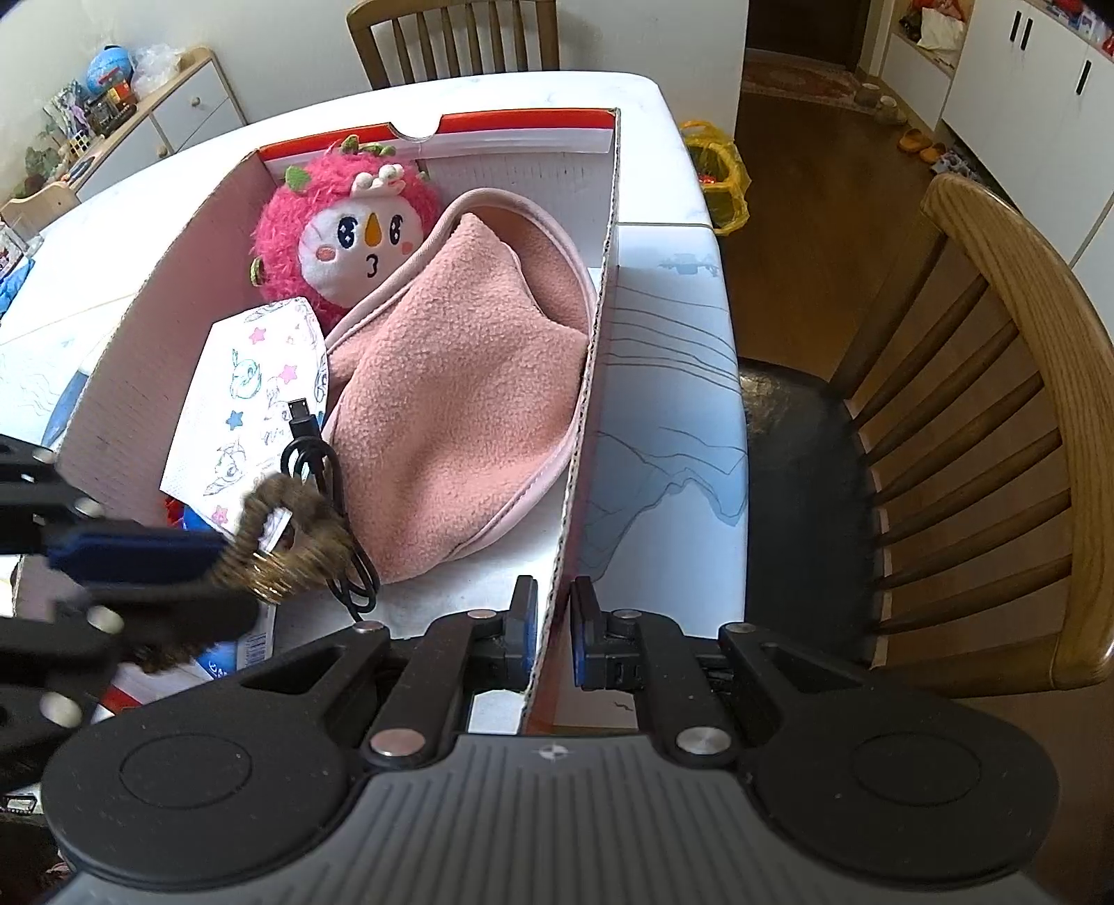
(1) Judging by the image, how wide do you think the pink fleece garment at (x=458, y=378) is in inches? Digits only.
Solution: 3.5
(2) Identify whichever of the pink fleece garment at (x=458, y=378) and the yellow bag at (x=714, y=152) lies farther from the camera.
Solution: yellow bag
